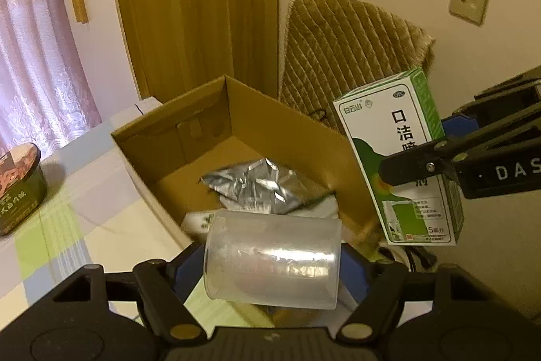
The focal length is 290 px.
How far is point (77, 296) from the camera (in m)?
0.073
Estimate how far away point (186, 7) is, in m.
0.613
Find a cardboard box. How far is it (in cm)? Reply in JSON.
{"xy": [390, 115], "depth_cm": 15.7}
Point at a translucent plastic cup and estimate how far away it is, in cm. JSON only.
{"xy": [259, 258], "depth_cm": 14.3}
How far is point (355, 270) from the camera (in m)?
0.115
